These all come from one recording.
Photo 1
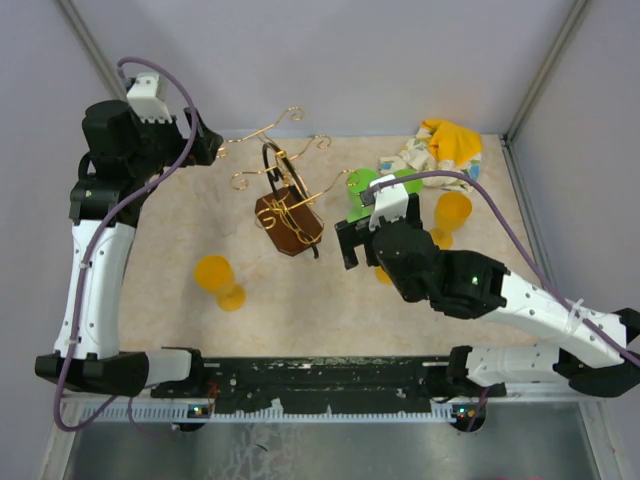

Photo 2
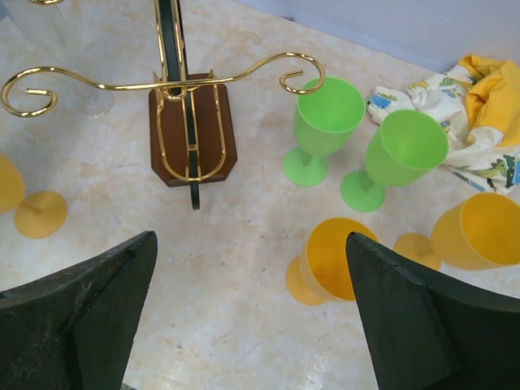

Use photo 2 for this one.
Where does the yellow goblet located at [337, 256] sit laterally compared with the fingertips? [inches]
3.4 inches right

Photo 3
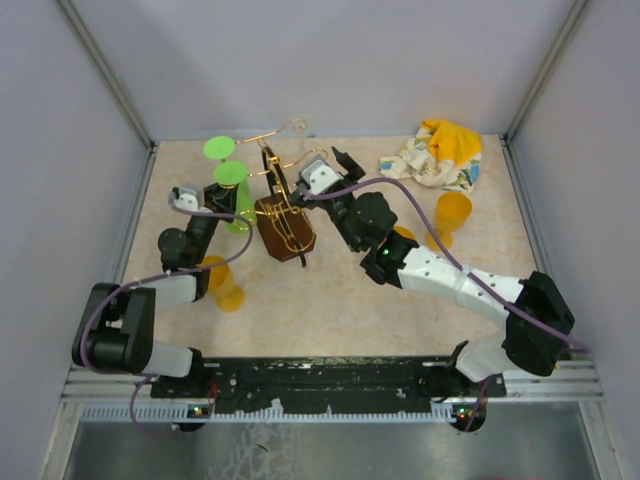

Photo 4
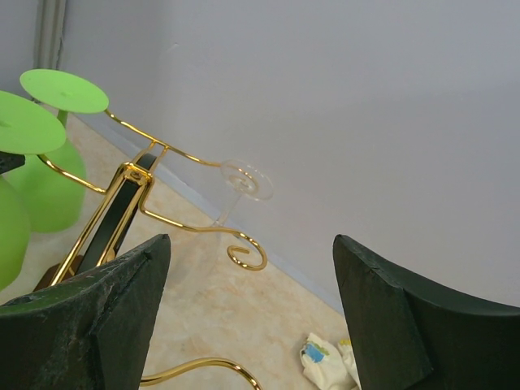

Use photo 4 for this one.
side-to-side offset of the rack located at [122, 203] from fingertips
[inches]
3.4 inches left

